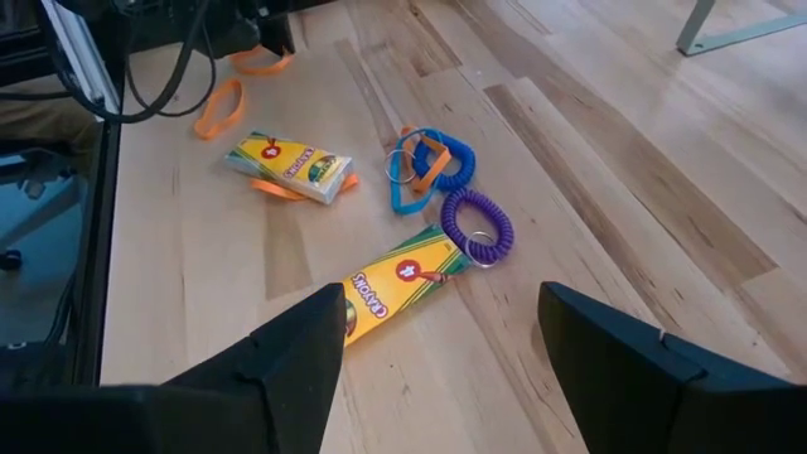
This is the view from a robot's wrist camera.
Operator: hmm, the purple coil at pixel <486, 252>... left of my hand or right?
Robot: Right.
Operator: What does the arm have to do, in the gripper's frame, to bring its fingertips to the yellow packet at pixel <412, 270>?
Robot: 1.1 cm left, 5.8 cm down, 12.9 cm forward.
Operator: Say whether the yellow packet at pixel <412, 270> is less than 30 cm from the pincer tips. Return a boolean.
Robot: True
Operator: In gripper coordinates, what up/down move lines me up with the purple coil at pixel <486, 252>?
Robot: 5.2 cm down.
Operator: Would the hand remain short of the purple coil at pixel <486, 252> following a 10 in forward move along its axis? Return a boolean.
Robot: False
